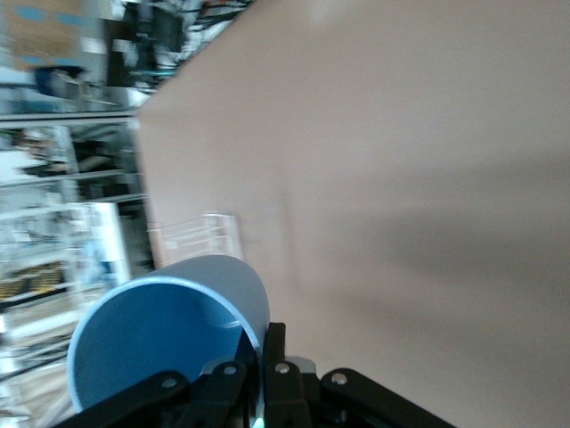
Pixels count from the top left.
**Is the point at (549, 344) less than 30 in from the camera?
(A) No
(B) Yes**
(B)

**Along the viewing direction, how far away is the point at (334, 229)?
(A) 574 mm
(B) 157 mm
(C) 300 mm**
(A)

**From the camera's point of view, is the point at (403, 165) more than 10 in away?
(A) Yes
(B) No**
(A)

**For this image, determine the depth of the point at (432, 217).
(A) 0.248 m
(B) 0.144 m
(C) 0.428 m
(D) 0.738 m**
(C)

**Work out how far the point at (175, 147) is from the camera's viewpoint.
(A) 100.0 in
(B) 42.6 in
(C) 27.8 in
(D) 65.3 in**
(B)

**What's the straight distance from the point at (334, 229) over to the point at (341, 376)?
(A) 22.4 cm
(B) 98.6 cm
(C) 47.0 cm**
(C)

